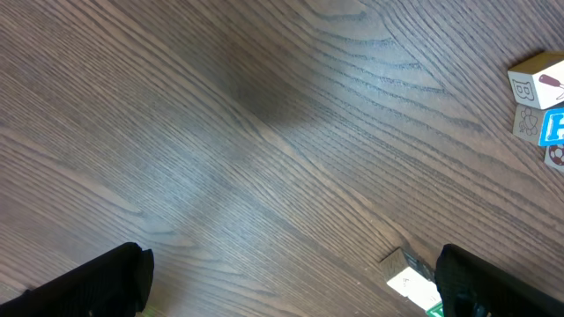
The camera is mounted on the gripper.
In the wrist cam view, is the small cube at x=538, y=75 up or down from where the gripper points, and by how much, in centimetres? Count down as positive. -3.6
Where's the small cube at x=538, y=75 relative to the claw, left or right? right
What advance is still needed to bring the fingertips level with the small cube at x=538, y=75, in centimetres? 14.2
